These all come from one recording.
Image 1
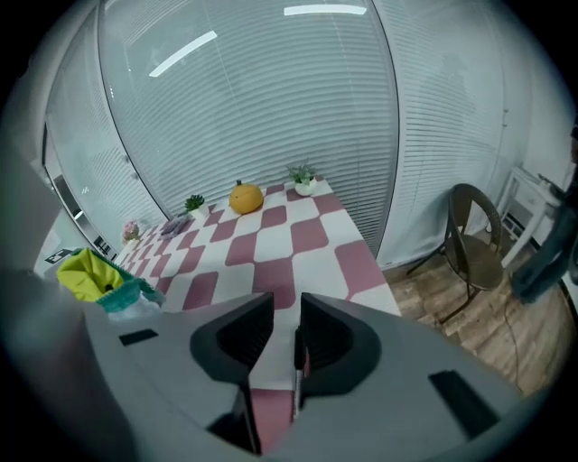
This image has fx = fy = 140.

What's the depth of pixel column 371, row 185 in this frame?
50.6 cm
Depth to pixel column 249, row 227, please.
31.3 cm
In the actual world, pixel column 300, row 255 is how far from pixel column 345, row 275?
7.7 cm
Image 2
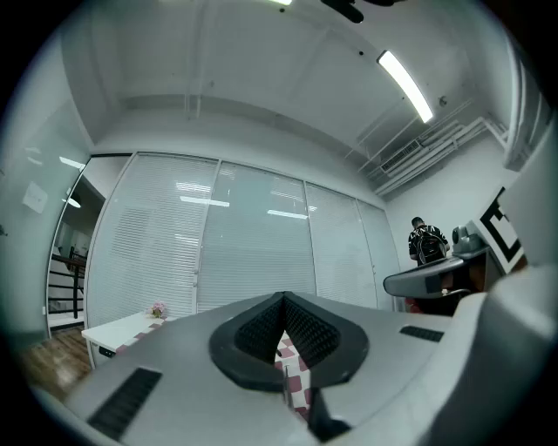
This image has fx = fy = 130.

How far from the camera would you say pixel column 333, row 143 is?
213.5 cm
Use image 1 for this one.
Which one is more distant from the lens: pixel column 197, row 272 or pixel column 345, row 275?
Pixel column 197, row 272
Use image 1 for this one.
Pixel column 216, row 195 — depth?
51.6 cm
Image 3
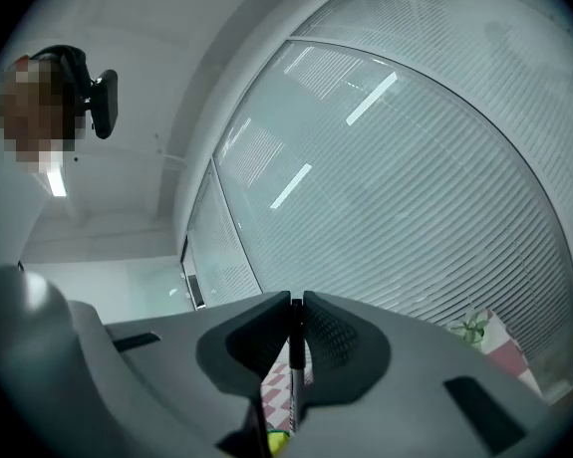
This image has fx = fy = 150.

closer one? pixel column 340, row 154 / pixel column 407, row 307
Pixel column 407, row 307
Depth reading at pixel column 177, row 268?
225.0 cm
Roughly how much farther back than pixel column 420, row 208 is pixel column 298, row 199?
27.3 cm
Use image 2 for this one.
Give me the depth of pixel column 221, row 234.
106.4 cm
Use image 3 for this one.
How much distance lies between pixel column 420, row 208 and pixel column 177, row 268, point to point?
300.5 cm
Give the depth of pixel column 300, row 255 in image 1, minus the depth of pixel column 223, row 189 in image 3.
-79.3 cm
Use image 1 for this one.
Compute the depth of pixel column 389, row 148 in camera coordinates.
40.2 cm
